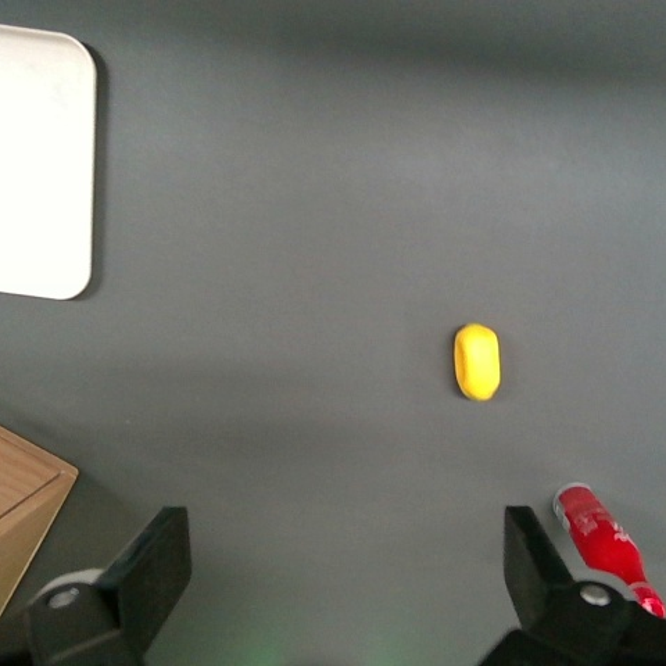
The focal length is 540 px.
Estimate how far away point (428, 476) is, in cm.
62.4
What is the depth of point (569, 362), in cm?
59.8
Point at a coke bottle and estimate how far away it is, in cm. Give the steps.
Location: (604, 545)
Edge pixels: (593, 569), (630, 538)
Apparent size = √((630 − 593)² + (569 − 538)²) = 48 px
Physical size ≈ 4.8 cm
Depth = focal length × physical size ÷ apparent size = 540 × 4.8 ÷ 48 = 54.0 cm
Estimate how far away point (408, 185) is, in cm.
56.1
